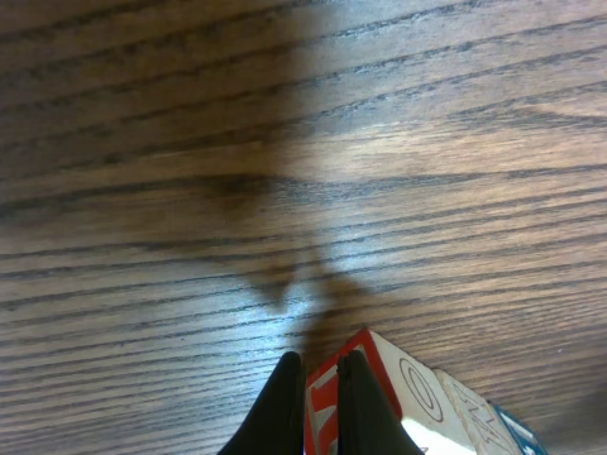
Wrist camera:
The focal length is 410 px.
Question: Relative to the spot at pixel 5,80, how far back does the spot at pixel 226,363 sit?
Answer: 3.9 centimeters

Question: how far is it the spot at pixel 5,80 to the spot at pixel 287,327
Answer: 8.0 centimeters

Question: What is the distance between the camera and the spot at pixel 176,239?
Answer: 9.3 centimeters

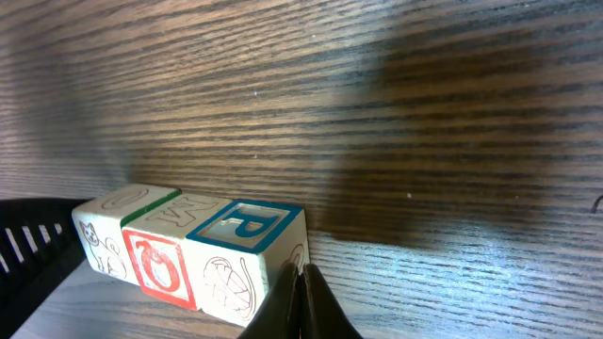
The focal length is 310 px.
Question: Relative to the spot at pixel 377,271, how far back does the spot at pixel 79,144 sit?
Answer: 5.1 centimeters

Question: how far is it the spot at pixel 262,77 to the spot at pixel 107,318
Answer: 22.2 centimeters

Question: What is the distance between the camera and the spot at pixel 322,258?
Answer: 11.3 centimeters

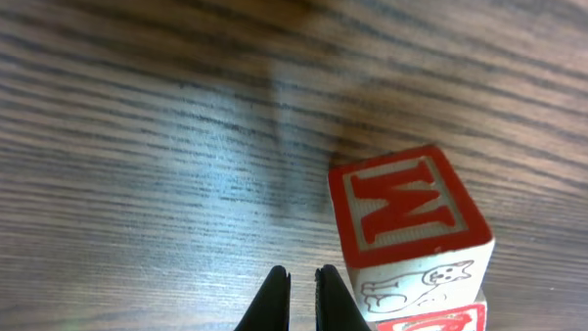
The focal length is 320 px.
Question: Relative to the spot at pixel 283,40, how far back does the spot at pixel 156,326 sit?
Answer: 9.2 centimeters

Question: how far is it the spot at pixel 423,280 to the spot at pixel 59,147
Answer: 8.9 centimeters

Question: What is the distance between the camera and the spot at pixel 536,254?
Answer: 12.5 centimeters

